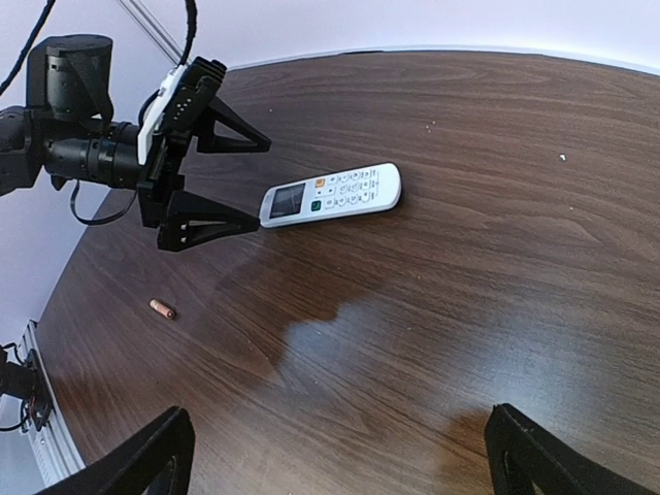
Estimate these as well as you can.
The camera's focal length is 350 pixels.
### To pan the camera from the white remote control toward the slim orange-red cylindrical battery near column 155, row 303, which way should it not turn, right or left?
right

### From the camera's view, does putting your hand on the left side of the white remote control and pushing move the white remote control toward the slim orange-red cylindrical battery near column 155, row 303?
no

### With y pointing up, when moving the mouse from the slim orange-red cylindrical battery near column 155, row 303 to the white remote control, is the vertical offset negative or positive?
positive

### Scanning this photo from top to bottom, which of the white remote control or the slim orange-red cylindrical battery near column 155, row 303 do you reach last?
the slim orange-red cylindrical battery

